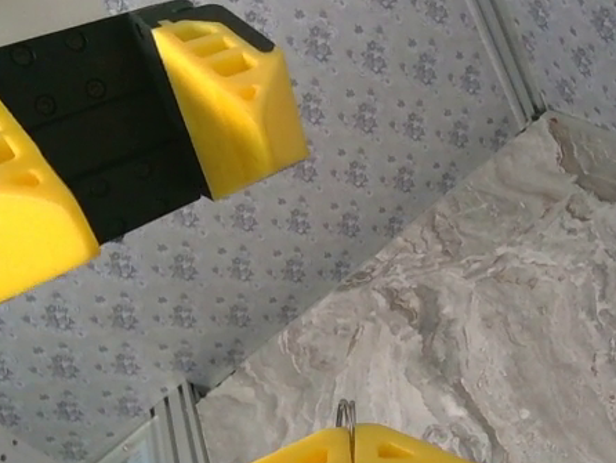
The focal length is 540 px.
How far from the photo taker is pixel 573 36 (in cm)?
68.3

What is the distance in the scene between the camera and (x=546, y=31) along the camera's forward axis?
72.4 cm

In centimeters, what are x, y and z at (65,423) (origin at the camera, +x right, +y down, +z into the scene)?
(-38.1, 30.3, 86.3)

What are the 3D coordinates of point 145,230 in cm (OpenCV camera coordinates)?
(-22.5, -0.1, 76.9)

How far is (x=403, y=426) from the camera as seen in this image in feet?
1.981

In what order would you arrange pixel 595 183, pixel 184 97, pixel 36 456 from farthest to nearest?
pixel 595 183
pixel 36 456
pixel 184 97

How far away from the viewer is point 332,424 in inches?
26.18

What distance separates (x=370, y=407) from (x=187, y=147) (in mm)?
532

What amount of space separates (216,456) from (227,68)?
69.9 centimetres

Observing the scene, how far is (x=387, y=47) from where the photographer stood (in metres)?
0.771

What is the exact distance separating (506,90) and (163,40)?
2.643ft

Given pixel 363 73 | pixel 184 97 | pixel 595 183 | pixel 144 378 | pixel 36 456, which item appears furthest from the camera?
pixel 144 378

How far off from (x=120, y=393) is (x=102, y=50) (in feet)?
2.617

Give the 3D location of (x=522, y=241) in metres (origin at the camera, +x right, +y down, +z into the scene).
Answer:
(0.280, 0.013, 0.685)

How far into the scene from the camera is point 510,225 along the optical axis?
71.4 centimetres

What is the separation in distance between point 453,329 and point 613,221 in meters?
0.232

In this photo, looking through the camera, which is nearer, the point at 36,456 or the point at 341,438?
the point at 341,438

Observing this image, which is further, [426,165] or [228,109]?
[426,165]

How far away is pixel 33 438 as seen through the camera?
0.854 m

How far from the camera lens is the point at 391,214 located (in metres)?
0.896

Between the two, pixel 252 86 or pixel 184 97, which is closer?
pixel 252 86

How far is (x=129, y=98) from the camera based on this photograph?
0.186m

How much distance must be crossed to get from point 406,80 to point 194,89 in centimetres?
69.4
